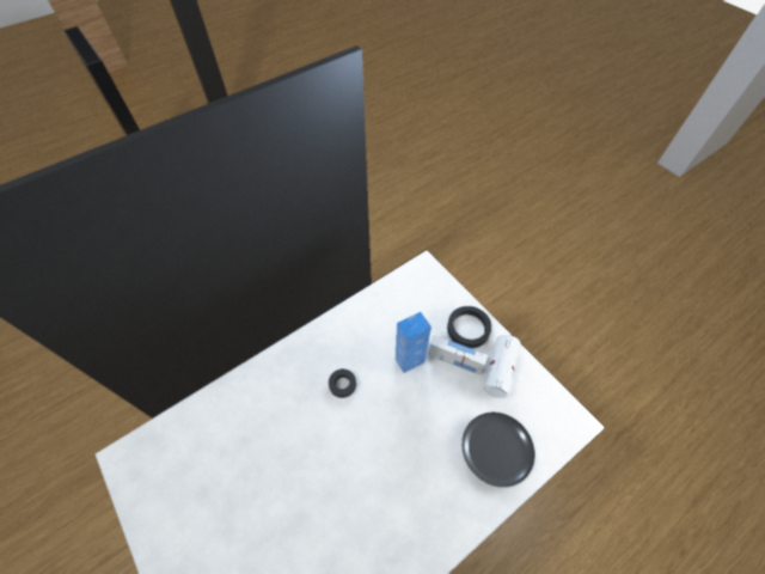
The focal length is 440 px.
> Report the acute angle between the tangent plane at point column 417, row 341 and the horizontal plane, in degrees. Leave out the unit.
90
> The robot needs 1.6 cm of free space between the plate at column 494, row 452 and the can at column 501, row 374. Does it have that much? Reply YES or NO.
YES
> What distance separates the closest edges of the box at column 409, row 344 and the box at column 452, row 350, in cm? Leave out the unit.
1.6
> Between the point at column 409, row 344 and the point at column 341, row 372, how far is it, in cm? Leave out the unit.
19.0
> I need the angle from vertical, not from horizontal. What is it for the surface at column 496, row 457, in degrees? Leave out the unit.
90
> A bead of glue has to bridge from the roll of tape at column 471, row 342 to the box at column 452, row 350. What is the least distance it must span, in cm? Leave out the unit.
2.6
